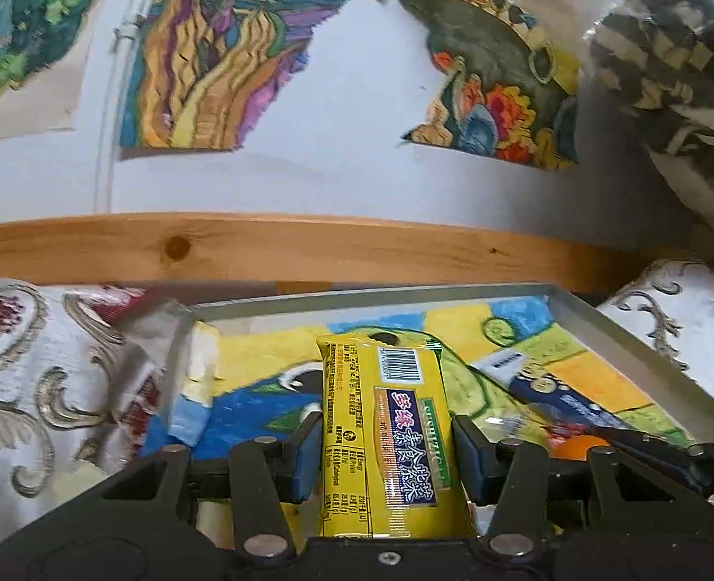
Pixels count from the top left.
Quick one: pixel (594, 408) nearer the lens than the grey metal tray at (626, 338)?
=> Yes
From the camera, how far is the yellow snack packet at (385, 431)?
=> Estimated at 14.3 cm.
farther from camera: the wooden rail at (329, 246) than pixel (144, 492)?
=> Yes
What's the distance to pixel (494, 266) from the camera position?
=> Its depth is about 39.2 cm.
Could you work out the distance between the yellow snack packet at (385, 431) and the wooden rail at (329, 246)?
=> I'd say 22.9 cm.
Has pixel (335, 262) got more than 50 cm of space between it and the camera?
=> No
